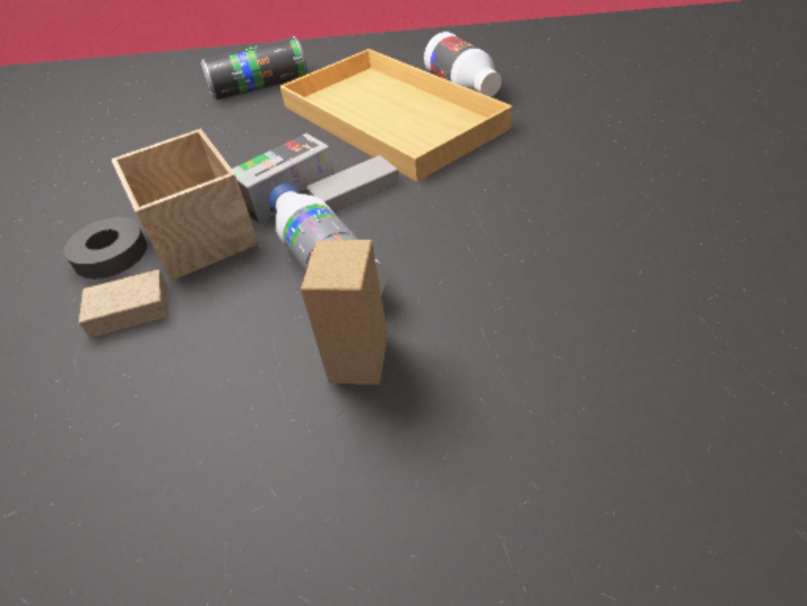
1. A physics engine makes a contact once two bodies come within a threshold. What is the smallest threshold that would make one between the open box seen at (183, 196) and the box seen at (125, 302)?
approx. 7 mm
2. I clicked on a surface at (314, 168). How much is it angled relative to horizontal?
approx. 90°
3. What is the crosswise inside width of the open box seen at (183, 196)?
approx. 80 mm
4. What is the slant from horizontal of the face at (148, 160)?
approx. 90°
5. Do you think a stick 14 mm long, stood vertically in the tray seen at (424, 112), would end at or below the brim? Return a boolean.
true
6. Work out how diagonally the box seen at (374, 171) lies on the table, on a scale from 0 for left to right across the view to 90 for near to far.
approx. 33°
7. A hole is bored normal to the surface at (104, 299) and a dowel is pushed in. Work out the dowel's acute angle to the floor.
approx. 90°
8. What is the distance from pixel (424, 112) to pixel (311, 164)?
approx. 195 mm
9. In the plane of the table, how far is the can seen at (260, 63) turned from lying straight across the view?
approx. 22°
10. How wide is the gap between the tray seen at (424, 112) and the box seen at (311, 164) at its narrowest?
approx. 59 mm
